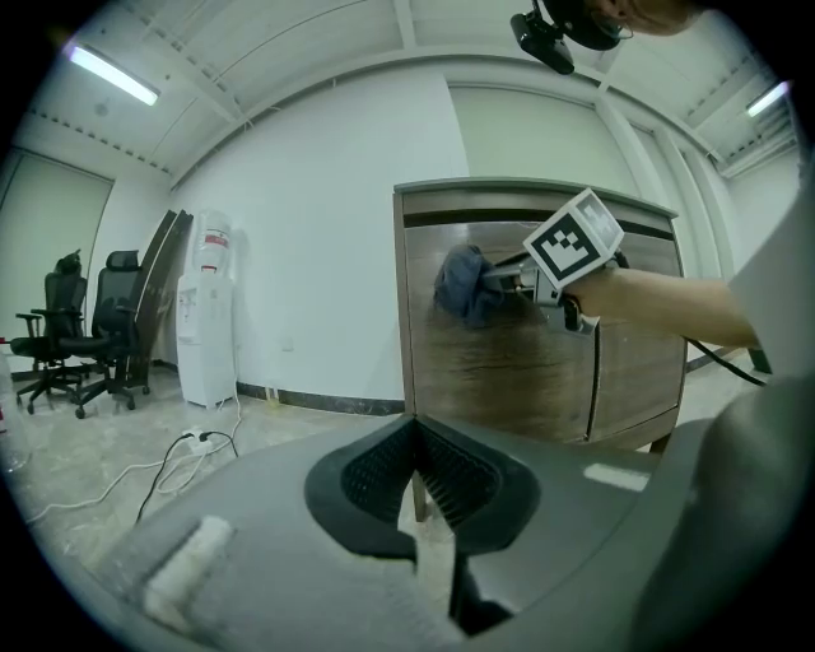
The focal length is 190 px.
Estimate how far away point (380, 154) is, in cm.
89.4
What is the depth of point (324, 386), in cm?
93.8
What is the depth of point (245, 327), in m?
1.028
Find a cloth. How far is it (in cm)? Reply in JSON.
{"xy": [462, 284], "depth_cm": 27.5}
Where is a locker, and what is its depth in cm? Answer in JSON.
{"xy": [511, 371], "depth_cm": 31.0}
